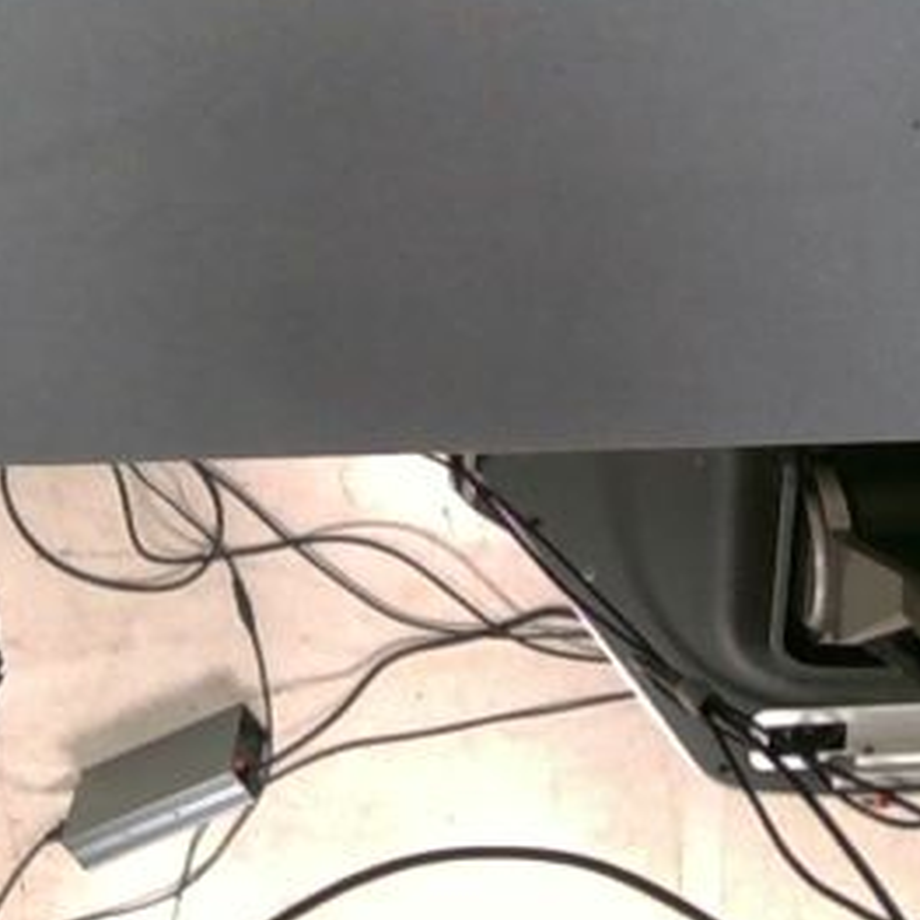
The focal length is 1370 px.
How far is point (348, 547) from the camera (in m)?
1.402
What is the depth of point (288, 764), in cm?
151.7
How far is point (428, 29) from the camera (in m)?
0.238
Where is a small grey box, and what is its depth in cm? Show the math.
Position in the image: (197, 774)
Opposite edges: (64, 826), (265, 744)
Size in pixels = √((265 − 64)² + (826 − 744)²) = 217 px
True size ≈ 22.9 cm
Distance = focal length × true size / size in pixels = 1370 × 22.9 / 217 = 144.6 cm
